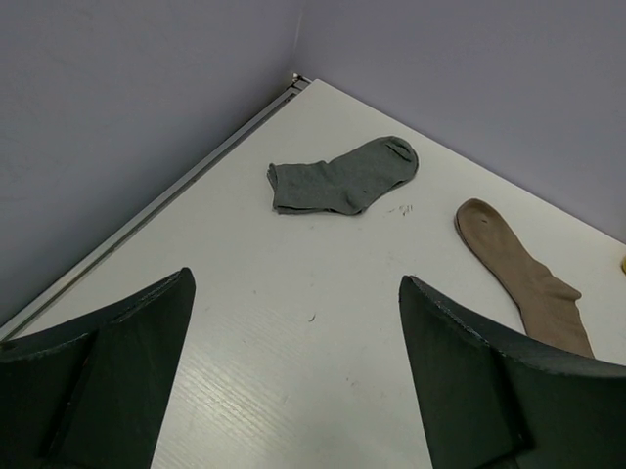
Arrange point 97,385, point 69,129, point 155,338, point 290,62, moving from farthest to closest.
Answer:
point 290,62 > point 69,129 > point 155,338 > point 97,385

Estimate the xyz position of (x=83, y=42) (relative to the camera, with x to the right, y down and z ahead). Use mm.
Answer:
(-185, -158, 308)

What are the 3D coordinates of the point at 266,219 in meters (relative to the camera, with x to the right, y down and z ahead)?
(-0.057, -0.022, 0.483)

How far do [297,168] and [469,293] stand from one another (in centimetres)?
27.7

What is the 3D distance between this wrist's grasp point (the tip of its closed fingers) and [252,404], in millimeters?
259

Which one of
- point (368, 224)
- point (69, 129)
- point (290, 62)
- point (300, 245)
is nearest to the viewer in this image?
point (69, 129)

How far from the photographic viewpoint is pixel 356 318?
1.413ft

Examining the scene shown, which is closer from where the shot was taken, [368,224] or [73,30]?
[73,30]

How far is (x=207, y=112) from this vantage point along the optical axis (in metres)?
0.519

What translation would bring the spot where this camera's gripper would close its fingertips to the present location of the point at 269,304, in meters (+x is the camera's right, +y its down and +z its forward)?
(-0.040, 0.056, 0.271)

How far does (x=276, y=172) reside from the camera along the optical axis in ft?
1.677

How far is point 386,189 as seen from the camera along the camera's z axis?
0.547 meters

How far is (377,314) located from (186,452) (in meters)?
0.235

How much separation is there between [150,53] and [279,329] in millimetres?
309

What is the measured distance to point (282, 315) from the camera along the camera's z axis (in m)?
0.417

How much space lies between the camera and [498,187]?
601 millimetres

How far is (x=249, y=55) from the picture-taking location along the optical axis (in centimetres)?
53.5

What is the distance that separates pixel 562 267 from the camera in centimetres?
53.3

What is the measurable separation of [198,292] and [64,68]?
0.236 m

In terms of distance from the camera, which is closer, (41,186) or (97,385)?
(97,385)

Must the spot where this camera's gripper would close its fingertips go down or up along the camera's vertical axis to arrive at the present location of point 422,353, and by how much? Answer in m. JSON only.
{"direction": "down", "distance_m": 0.019}

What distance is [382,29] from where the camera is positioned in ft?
1.832

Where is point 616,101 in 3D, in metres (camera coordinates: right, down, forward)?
(0.380, -0.169, 0.472)

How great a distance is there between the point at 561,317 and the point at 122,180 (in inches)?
22.01

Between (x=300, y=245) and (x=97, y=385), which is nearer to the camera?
(x=97, y=385)

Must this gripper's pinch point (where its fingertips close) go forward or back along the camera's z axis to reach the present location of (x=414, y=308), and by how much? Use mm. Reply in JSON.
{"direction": "back", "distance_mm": 20}

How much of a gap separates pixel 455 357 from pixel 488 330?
1.0 centimetres
